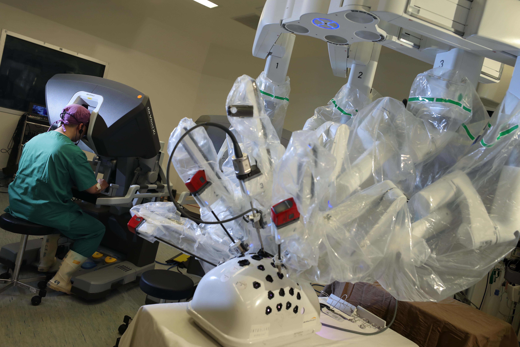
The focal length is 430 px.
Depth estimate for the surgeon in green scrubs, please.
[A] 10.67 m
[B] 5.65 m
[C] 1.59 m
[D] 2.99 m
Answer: [D] 2.99 m
